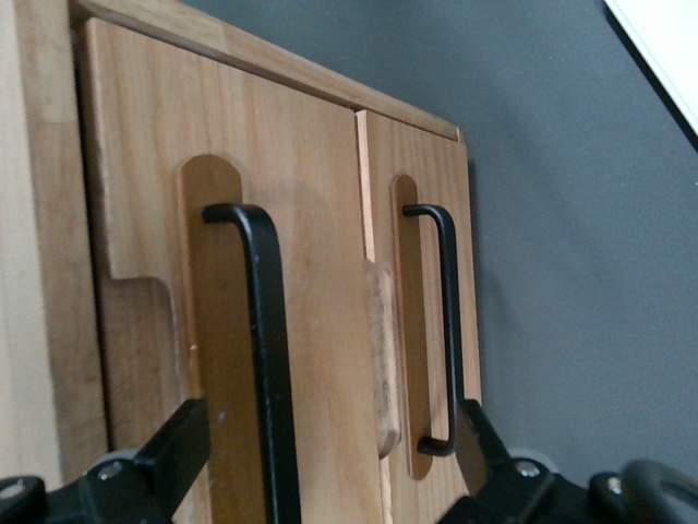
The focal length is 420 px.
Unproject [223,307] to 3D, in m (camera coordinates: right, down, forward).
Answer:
(-0.050, 0.017, 0.159)

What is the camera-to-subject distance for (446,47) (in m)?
0.385

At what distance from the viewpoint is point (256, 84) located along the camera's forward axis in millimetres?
187

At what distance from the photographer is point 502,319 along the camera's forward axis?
0.375 metres

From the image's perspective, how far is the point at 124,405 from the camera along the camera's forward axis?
0.137 metres

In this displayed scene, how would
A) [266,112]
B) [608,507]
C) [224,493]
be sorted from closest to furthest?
[608,507] < [224,493] < [266,112]

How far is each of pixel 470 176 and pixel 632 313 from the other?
6.71 inches

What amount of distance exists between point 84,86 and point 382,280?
17.1 centimetres

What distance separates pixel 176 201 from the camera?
0.503ft

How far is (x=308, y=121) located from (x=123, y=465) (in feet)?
0.550

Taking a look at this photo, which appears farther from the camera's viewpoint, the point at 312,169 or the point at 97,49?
the point at 312,169

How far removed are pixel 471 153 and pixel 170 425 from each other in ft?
1.106

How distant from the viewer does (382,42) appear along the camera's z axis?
42.6 cm

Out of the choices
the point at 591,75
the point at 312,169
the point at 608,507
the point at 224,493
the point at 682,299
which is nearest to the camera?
the point at 608,507

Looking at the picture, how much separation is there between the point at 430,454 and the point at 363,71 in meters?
0.371

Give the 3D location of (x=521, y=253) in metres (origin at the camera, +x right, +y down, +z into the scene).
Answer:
(0.144, -0.008, 0.360)

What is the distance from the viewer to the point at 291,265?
0.198 metres

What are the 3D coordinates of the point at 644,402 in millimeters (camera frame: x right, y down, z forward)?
(219, 106, 315)

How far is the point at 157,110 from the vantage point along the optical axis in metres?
0.150

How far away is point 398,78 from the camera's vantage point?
418mm

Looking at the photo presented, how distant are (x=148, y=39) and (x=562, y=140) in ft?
0.995

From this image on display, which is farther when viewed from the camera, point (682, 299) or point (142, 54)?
point (682, 299)
